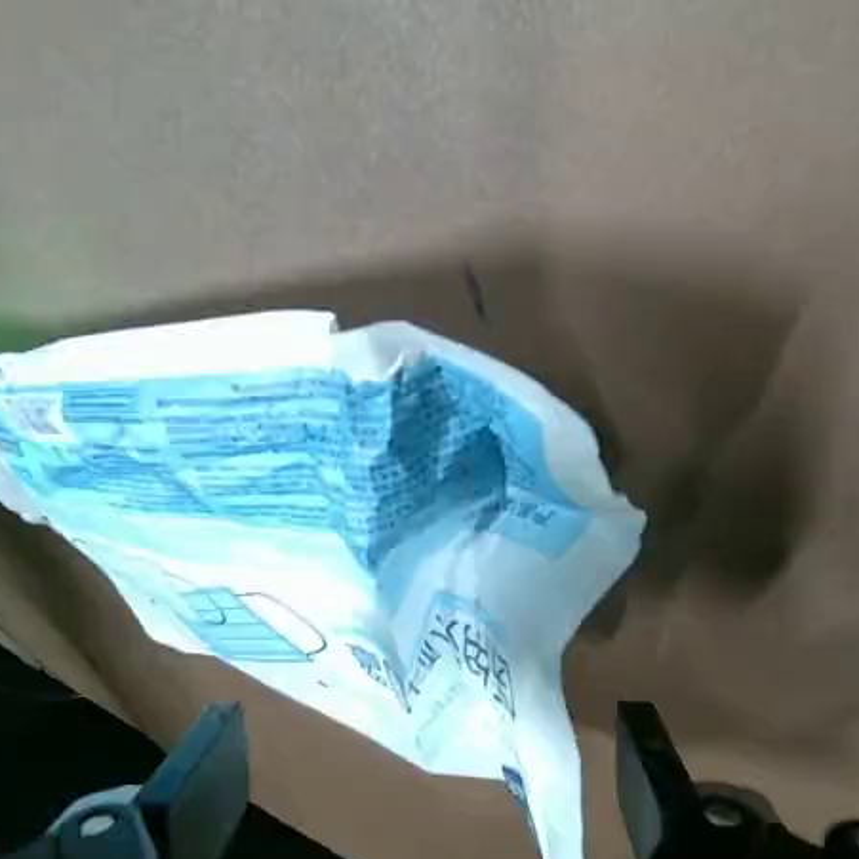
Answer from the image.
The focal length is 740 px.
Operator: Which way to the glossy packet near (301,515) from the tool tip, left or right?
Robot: left
